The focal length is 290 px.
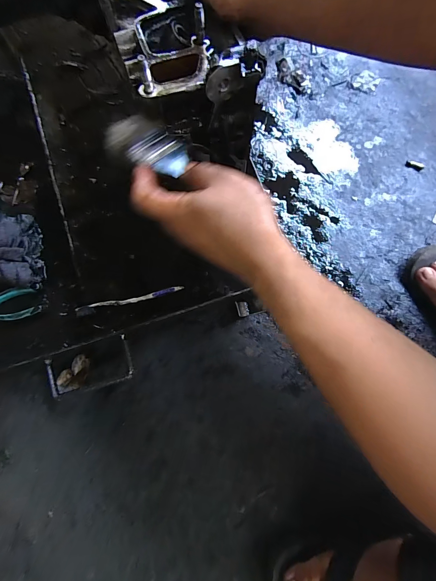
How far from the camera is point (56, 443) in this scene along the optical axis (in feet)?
1.513

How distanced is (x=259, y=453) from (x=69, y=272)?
0.431 metres

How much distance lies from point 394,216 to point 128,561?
717mm

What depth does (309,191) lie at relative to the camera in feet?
1.792

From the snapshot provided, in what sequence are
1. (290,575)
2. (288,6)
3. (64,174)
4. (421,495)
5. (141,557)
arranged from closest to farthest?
(421,495) → (288,6) → (290,575) → (141,557) → (64,174)

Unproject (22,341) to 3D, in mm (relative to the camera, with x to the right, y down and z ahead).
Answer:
(-326, 84, 481)

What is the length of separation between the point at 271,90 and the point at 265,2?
37.7 centimetres

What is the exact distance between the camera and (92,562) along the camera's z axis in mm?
423

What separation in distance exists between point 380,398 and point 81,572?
1.698 feet

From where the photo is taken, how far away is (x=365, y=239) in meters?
0.525

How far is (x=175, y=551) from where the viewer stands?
17.05 inches

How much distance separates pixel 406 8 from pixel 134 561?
0.699 meters

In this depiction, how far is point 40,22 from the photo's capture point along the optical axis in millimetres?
604

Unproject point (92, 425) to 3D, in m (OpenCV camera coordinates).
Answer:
(-0.201, 0.217, 0.465)

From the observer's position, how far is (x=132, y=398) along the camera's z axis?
46.4 cm

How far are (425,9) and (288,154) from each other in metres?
0.361

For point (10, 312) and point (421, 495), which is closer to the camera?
point (421, 495)

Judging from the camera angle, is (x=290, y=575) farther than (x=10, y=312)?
No

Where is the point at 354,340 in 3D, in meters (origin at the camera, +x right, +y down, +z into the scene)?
(0.092, 0.034, 0.195)

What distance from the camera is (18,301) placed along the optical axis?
0.486m

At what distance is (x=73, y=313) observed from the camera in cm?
48.9

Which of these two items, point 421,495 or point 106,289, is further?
point 106,289

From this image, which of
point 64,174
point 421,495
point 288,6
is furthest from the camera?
point 64,174
